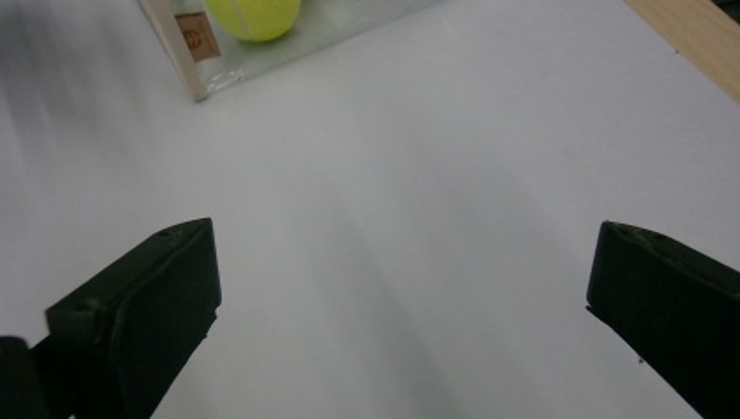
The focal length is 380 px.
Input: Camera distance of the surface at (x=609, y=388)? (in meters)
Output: 0.202
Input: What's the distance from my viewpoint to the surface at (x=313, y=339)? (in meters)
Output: 0.210
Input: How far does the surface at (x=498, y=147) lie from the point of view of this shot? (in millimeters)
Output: 257
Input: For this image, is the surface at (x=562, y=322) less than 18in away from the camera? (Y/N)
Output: Y
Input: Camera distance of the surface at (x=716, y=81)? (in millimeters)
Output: 302
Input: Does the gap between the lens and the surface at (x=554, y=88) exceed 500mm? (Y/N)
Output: N
